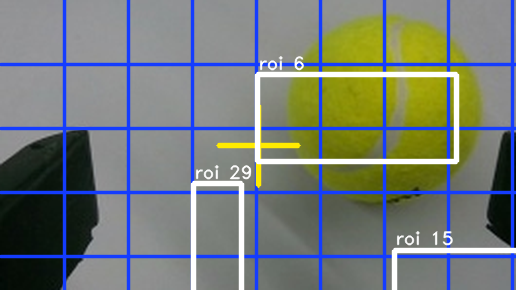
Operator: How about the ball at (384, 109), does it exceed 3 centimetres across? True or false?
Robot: true
